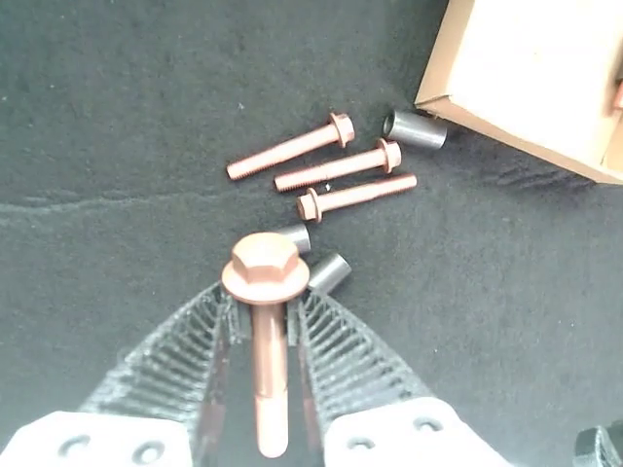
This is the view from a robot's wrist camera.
Need the closer of the bolt located at <261, 268> and the point at <574, 113> to the camera.
the bolt located at <261, 268>

Quick one: depth of the point at <25, 35>?
22.2 cm

Distance of the point at <21, 377> from the lens?
24.1 cm

I need the actual distance from the bolt located at <261, 268> to the point at <403, 108>, not the on-screen one.
17.3 cm

Report the depth value at the point at <100, 31>.
22.5 cm

Need depth of the point at <486, 229> from the camera.
26.9 cm

